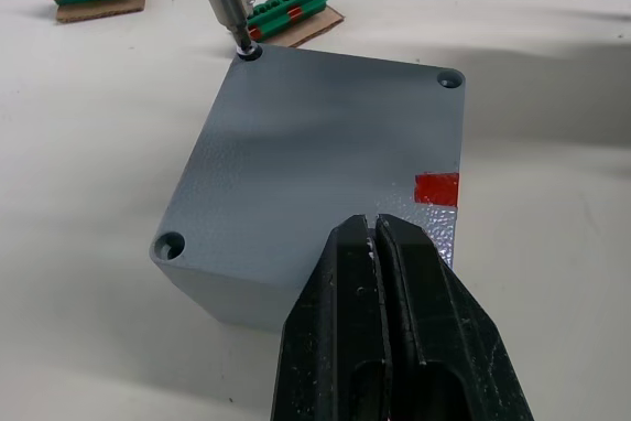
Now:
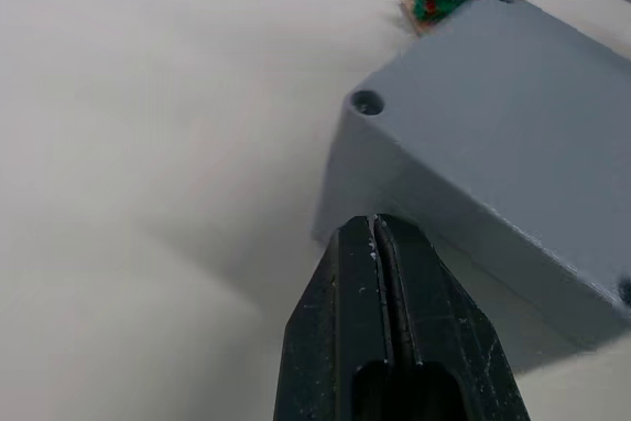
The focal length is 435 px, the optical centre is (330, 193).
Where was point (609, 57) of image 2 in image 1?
[371, 76]
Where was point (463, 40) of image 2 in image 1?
[229, 123]
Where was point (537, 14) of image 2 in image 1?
[303, 55]
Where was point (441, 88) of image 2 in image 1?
[208, 191]
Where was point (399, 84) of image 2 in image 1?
[168, 205]
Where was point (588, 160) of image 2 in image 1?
[346, 206]
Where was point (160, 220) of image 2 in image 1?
[63, 348]
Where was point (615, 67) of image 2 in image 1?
[377, 85]
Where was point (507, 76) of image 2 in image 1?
[271, 146]
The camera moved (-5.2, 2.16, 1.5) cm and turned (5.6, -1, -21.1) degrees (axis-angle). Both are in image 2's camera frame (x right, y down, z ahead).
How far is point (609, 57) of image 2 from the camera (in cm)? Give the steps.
Same point in image 1: (371, 76)
Lens distortion: small
Corrected for the turn = (371, 76) rotated by (-5.6, 1, 21.1) degrees = (409, 143)
Parallax in x = 409 − 609 = -200 px
Pixels from centre = 409 − 330 = 79 px
Depth = (focal length × move right − pixels from centre × move ahead) / parallax = (435 × (-5.2) − 79 × 1.5) / (-200) = (-2262 − 118.5) / (-200) = -2380.5 / (-200) = 11.9 cm
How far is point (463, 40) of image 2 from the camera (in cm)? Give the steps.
Same point in image 1: (229, 123)
Lens distortion: small
Corrected for the turn = (229, 123) rotated by (-5.6, 1, 21.1) degrees = (262, 136)
Parallax in x = 262 − 463 = -201 px
Pixels from centre = 262 − 330 = -68 px
Depth = (focal length × move right − pixels from centre × move ahead) / parallax = (435 × (-5.2) − (-68) × 1.5) / (-201) = (-2262 − (-102)) / (-201) = -2160 / (-201) = 10.7 cm
